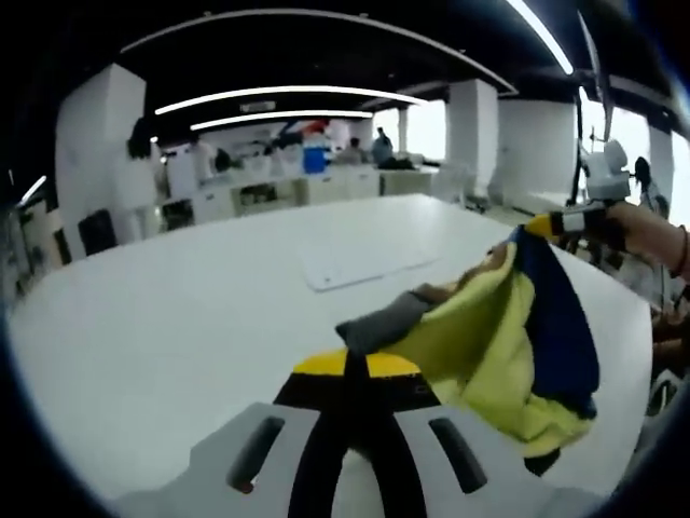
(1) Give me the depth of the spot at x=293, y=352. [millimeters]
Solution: 261 millimeters.
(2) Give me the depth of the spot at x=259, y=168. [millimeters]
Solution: 1949 millimeters.
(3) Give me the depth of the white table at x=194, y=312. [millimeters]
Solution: 315 millimeters.
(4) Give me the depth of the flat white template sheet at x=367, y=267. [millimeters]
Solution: 457 millimeters.
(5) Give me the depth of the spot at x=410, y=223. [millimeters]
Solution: 704 millimeters.
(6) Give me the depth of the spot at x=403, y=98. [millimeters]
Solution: 4812 millimeters.
